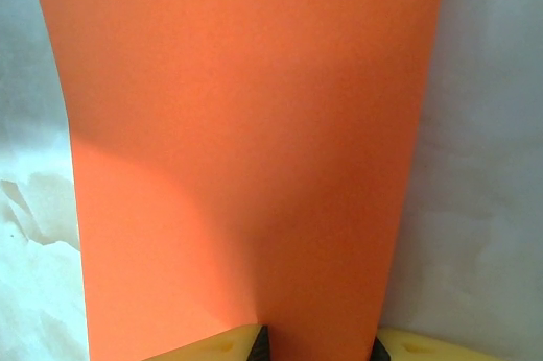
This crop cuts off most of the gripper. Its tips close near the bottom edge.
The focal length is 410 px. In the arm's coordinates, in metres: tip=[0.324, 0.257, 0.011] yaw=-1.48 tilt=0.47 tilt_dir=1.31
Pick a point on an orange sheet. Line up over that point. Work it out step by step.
Orange sheet: at (242, 72)
Where the gripper would land: (321, 344)
Error right in the image ~ -0.016 m
Error up in the image ~ 0.060 m
Image right, in the arm's axes = (cos(yaw), sin(yaw)) = (cos(-1.48), sin(-1.48)) = (0.091, -0.996)
Image up, in the arm's axes = (-sin(yaw), cos(yaw)) = (0.996, 0.091)
Move = error right * image right + error up * image up = -0.016 * (0.091, -0.996) + 0.060 * (0.996, 0.091) = (0.058, 0.021) m
New position = tip + move = (0.324, 0.257) + (0.058, 0.021) = (0.382, 0.278) m
Length of the move = sqrt(0.058**2 + 0.021**2) = 0.062 m
Lined up before moving (within 0.02 m)? 0.062 >= 0.02, so no
